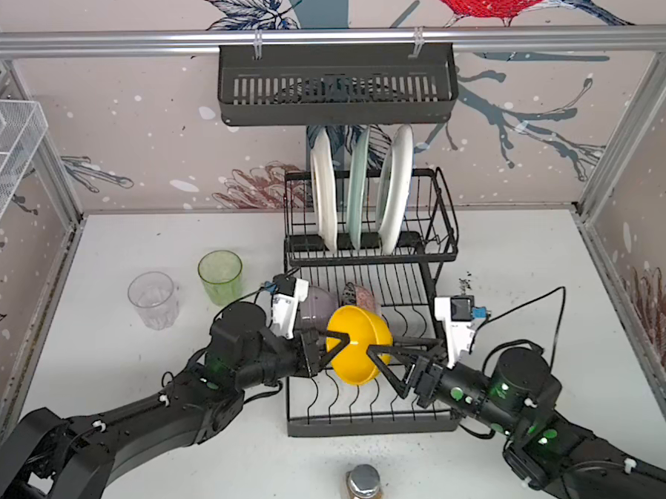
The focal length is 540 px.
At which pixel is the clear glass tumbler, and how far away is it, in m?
(153, 293), 1.049 m
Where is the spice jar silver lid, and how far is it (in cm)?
(363, 496), 73.4 cm
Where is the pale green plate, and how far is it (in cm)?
(358, 173), 77.7 cm
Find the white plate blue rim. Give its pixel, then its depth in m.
(395, 195), 0.770 m
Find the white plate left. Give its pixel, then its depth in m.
(320, 159), 0.787 m
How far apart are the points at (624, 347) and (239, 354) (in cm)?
77.1
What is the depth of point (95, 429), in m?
0.500
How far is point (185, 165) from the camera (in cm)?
118.6
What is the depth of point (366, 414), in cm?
90.4
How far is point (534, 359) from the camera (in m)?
0.617
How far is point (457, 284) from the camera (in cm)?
110.5
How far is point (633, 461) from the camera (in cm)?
54.6
